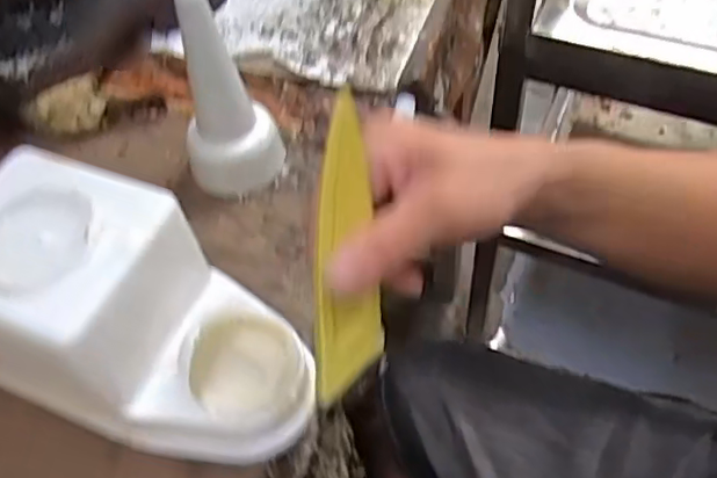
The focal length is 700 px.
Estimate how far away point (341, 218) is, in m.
0.293
